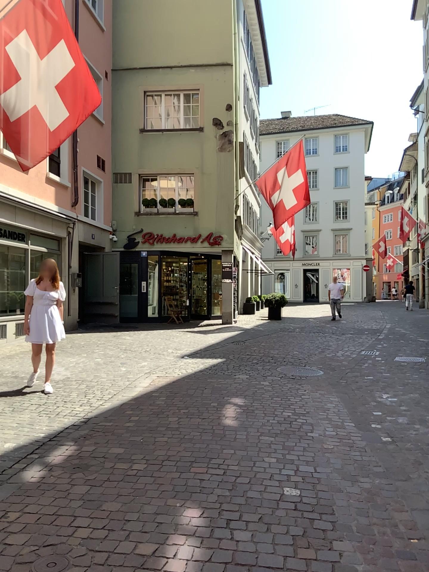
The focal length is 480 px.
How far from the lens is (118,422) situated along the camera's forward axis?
178 inches

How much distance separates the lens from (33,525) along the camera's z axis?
269 centimetres

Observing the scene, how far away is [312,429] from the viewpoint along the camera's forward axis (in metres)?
4.37

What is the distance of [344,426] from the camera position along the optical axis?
4457 mm

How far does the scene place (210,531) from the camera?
102 inches

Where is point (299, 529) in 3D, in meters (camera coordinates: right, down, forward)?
(0.47, 1.36, 2.63)

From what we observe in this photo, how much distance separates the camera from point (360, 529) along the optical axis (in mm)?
2662

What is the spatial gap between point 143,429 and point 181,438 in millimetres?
428

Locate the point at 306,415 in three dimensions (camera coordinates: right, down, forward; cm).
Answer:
(90, 131, 473)

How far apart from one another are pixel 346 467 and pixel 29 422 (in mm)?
2930

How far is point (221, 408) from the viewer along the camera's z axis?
4.91m

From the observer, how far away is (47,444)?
399 cm

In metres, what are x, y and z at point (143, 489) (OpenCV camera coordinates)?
(-0.48, 1.35, 3.12)

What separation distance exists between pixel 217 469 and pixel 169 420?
1.21 meters

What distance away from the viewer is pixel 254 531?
260 cm
